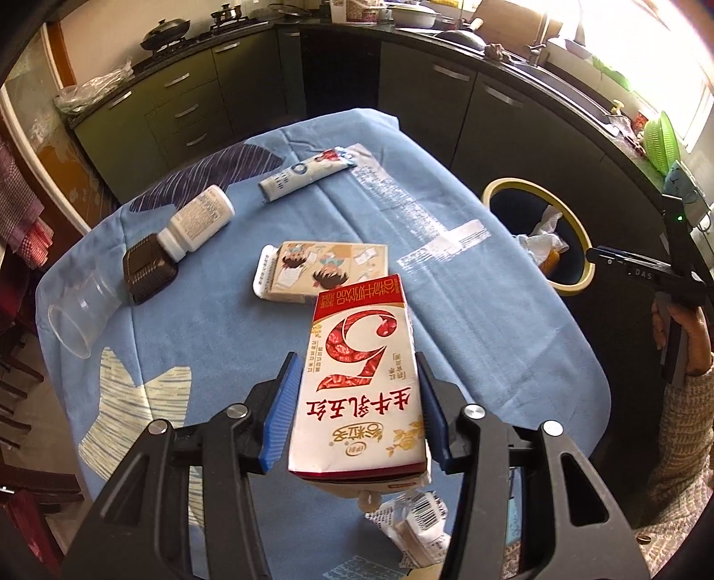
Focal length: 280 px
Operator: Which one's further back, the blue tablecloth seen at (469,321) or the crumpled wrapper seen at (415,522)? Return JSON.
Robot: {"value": "blue tablecloth"}
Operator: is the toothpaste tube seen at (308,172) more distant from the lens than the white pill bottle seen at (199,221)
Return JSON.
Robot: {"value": true}
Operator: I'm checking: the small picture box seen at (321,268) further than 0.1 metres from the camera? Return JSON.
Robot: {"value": true}
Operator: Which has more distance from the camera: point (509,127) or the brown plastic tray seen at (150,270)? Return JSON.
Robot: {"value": "point (509,127)"}
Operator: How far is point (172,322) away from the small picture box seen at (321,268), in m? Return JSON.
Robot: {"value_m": 0.161}
